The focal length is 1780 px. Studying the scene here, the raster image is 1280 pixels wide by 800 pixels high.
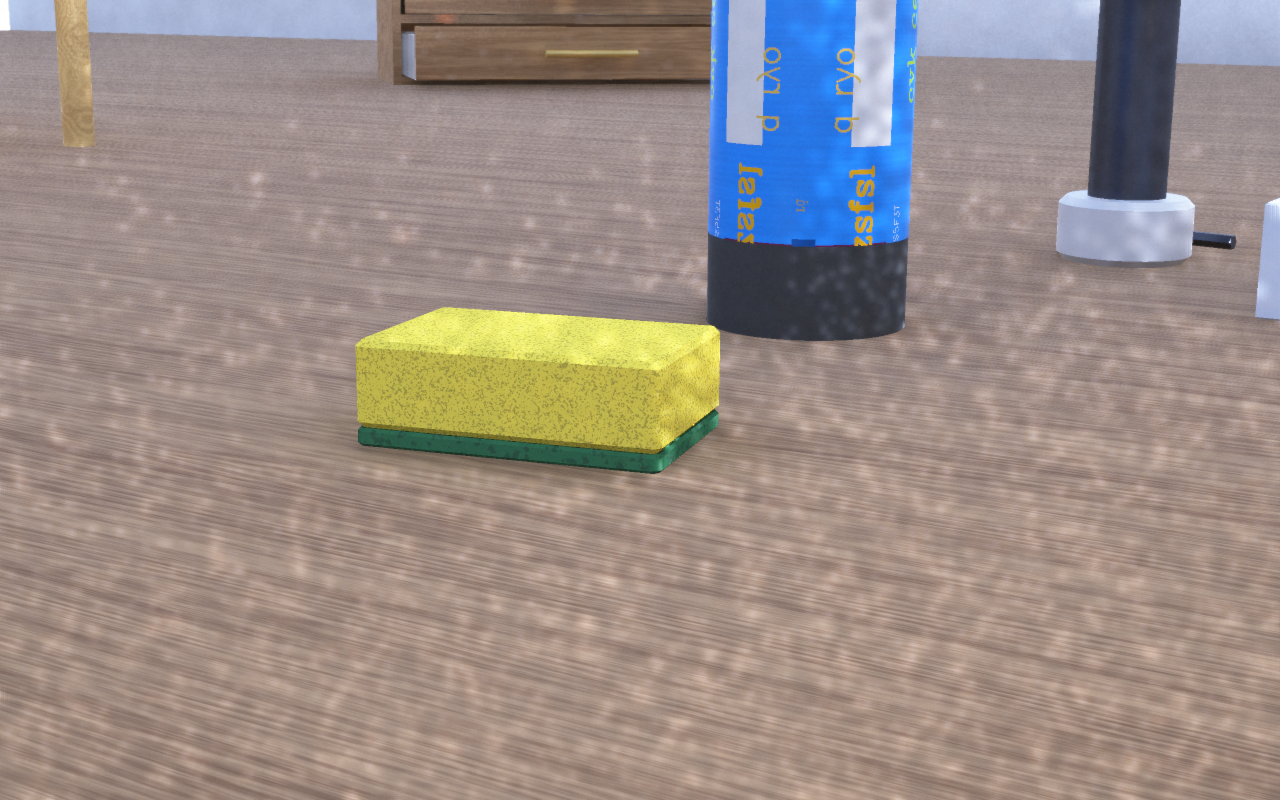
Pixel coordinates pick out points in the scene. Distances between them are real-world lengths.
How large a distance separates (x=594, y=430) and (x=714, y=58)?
0.879 feet

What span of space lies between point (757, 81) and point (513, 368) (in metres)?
0.239

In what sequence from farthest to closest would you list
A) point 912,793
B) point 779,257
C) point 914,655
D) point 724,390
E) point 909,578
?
point 779,257, point 724,390, point 909,578, point 914,655, point 912,793

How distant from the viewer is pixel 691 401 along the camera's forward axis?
0.568 m

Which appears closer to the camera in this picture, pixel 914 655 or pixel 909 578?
pixel 914 655

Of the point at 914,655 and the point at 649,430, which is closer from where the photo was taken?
the point at 914,655

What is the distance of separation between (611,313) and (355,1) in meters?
4.249

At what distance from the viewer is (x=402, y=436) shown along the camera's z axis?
22.33 inches

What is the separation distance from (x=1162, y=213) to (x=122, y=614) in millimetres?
681

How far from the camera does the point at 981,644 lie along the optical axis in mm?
404

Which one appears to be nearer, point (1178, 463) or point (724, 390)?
point (1178, 463)

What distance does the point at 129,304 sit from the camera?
82.3 centimetres

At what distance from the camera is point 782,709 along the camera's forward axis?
0.367 metres

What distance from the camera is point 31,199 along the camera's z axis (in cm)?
121.9

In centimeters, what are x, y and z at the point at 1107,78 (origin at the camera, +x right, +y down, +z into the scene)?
(25.1, -17.3, 95.7)

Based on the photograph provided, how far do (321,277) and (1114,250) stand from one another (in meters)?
0.420

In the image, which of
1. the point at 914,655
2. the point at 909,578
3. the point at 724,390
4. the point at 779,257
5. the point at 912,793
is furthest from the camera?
the point at 779,257

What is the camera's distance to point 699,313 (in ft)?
2.667

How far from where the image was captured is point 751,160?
744 mm

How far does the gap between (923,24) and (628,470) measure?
11.952ft

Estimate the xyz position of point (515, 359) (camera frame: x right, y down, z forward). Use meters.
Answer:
(-0.038, -0.012, 0.549)

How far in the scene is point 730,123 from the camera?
2.460ft

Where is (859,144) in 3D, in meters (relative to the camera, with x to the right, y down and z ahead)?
(0.091, -0.106, 0.736)
